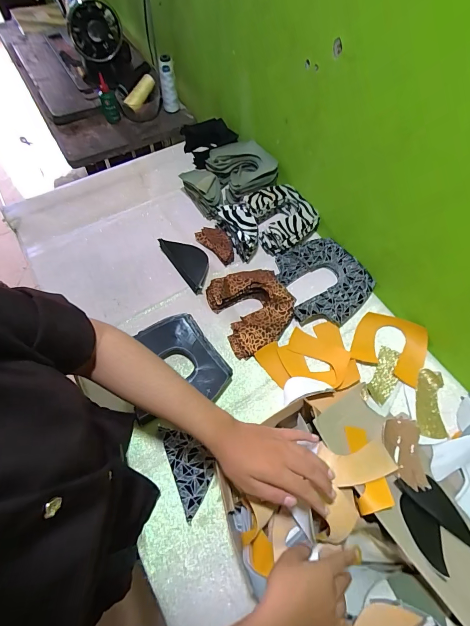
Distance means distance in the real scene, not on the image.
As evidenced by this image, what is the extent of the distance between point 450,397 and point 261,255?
45.9 centimetres

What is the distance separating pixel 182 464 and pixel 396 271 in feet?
1.82

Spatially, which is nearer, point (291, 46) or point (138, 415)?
point (138, 415)

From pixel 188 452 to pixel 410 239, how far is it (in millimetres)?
557

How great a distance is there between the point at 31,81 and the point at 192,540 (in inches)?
52.55

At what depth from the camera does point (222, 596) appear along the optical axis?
1.507ft

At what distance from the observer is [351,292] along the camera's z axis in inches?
26.36

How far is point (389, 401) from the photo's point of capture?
0.59 metres

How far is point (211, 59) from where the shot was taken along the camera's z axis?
3.021 feet

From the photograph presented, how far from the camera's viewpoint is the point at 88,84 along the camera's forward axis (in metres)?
1.03

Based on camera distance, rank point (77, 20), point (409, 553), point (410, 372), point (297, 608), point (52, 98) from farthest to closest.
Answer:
point (52, 98) > point (77, 20) > point (410, 372) > point (409, 553) > point (297, 608)

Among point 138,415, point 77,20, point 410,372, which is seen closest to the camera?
point 138,415

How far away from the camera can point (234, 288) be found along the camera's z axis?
2.159 ft

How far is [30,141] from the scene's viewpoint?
2159mm

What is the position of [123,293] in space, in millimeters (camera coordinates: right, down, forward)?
(-238, -42, 696)

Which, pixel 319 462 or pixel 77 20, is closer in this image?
pixel 319 462

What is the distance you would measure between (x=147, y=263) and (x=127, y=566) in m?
0.54

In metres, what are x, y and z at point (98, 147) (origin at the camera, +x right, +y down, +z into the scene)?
(-0.388, -0.470, 0.926)

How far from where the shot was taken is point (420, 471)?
0.50 meters

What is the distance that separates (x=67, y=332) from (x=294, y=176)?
2.079 ft

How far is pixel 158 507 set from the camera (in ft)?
1.66

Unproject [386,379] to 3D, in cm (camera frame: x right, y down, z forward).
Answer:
(28.1, 12.4, 60.5)

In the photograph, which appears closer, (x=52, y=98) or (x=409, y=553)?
(x=409, y=553)
